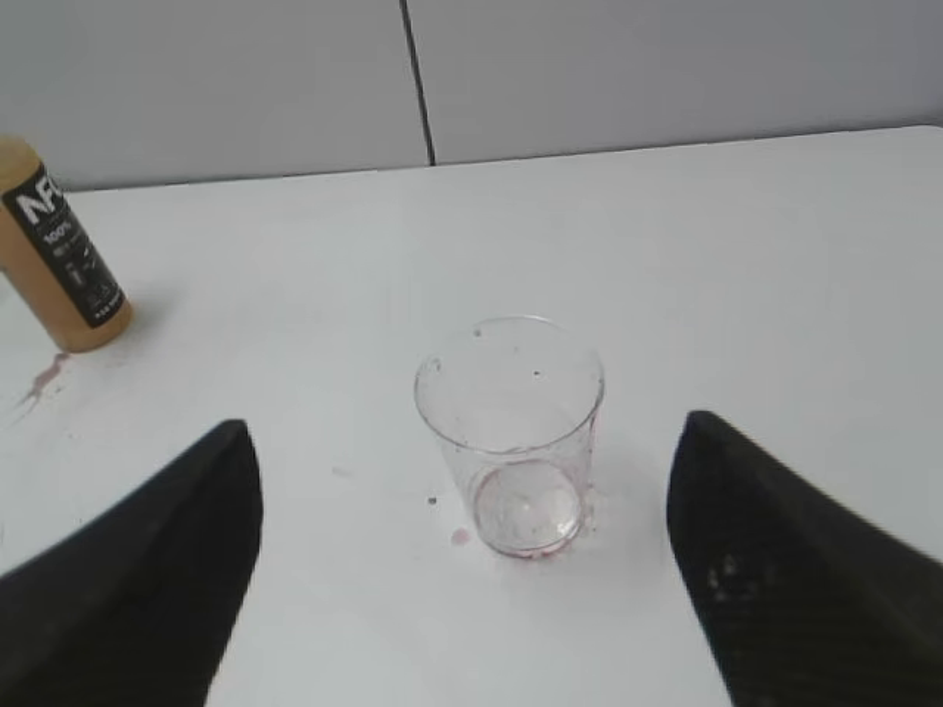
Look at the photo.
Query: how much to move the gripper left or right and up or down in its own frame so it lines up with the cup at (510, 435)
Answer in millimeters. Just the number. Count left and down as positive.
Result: (-25, 126)
